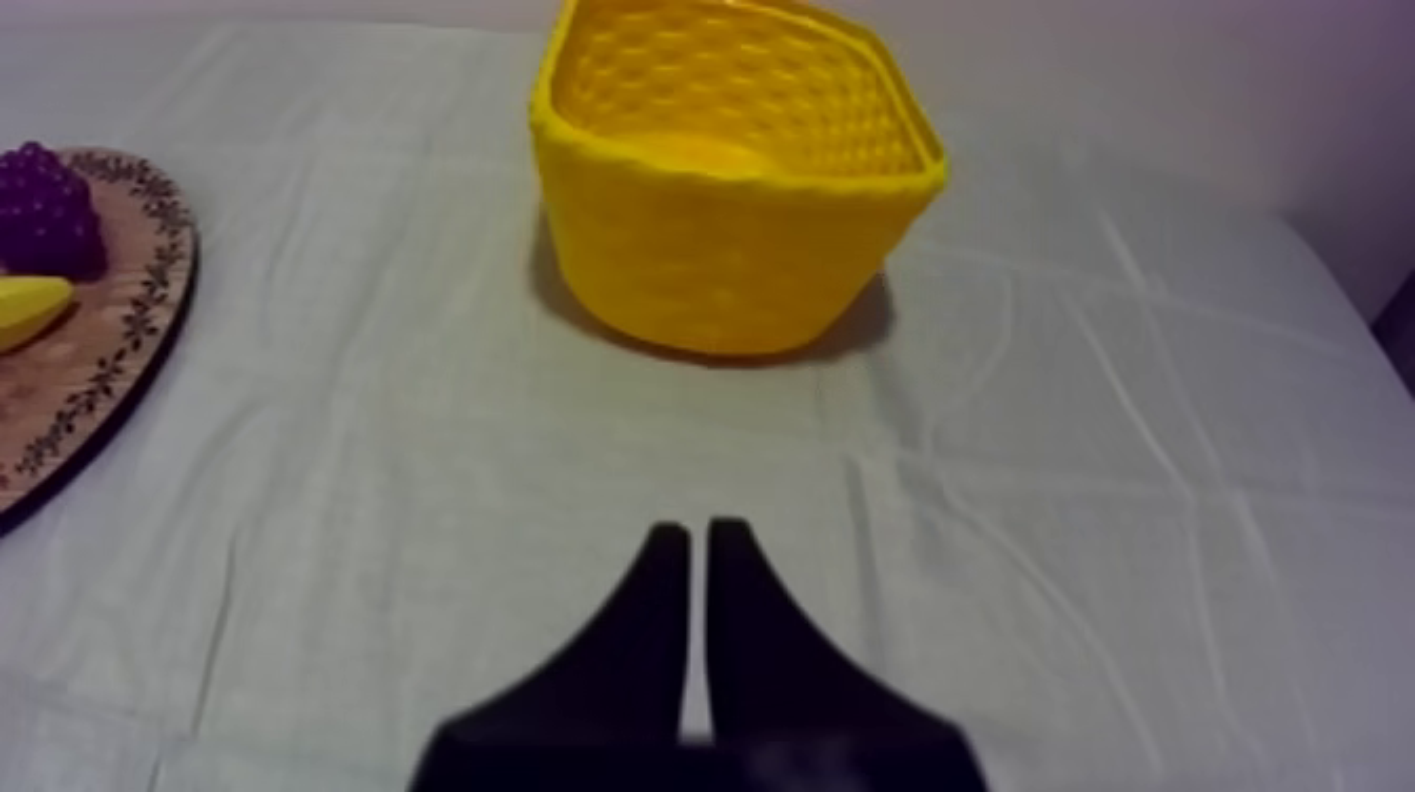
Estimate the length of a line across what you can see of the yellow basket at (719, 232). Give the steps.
Physical size: about 16.3 cm
Opposite edges: (542, 176), (944, 176)
Size in pixels = 944 - 542 = 402 px
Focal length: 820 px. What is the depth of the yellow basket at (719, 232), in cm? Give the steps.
Depth = focal length * physical size / size in pixels = 820 * 16.3 / 402 = 33.2 cm
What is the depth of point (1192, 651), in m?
0.316
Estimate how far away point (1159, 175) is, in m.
0.656
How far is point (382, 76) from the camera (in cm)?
49.6
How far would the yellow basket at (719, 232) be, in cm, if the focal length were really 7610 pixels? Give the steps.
Depth = focal length * physical size / size in pixels = 7610 * 16.3 / 402 = 308.6 cm
